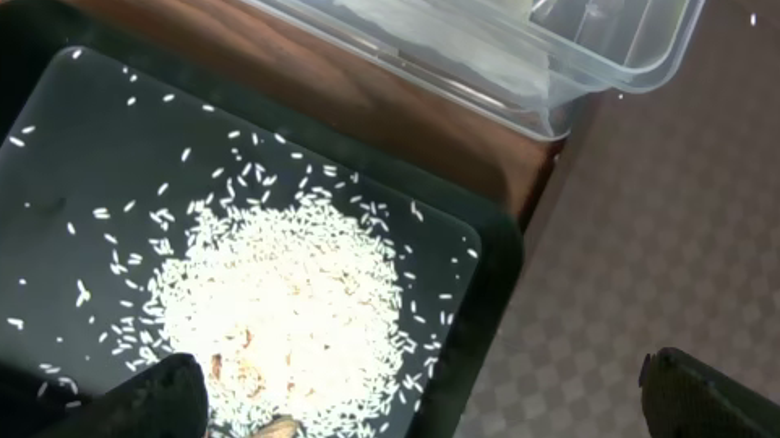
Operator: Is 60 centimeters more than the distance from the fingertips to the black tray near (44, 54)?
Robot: yes
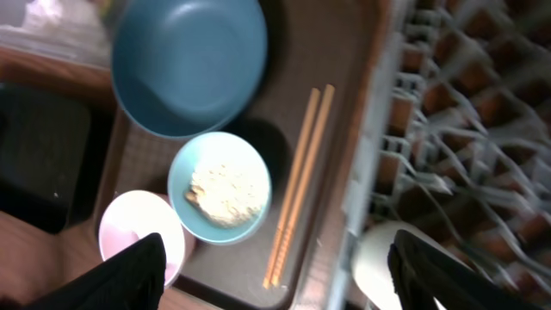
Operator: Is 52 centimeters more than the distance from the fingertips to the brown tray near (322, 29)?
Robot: yes
